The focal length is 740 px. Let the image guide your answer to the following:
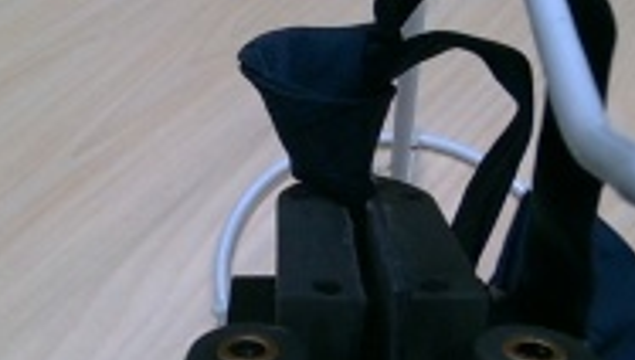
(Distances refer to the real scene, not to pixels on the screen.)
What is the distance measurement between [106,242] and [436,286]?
235 mm

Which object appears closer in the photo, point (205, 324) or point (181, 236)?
point (205, 324)

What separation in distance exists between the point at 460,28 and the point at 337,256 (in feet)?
0.968

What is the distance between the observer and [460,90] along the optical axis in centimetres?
34.5

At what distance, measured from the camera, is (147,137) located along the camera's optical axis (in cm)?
33.1

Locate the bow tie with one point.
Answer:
[327, 113]

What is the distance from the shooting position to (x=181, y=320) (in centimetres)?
27.7

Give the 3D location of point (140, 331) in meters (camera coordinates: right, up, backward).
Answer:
(-0.067, -0.057, -0.274)

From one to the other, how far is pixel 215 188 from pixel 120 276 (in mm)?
55

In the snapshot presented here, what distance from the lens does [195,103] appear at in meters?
0.343

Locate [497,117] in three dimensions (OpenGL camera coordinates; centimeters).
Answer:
(8.0, 2.7, -33.5)

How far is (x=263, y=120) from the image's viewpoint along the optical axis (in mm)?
337

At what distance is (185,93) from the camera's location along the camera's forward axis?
1.138 feet

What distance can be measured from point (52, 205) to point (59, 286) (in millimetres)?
41

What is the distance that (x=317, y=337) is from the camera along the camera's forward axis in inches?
3.30

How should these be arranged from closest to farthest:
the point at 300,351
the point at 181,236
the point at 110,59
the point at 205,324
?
the point at 300,351 → the point at 205,324 → the point at 181,236 → the point at 110,59

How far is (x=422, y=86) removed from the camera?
0.347 m

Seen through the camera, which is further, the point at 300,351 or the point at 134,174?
the point at 134,174
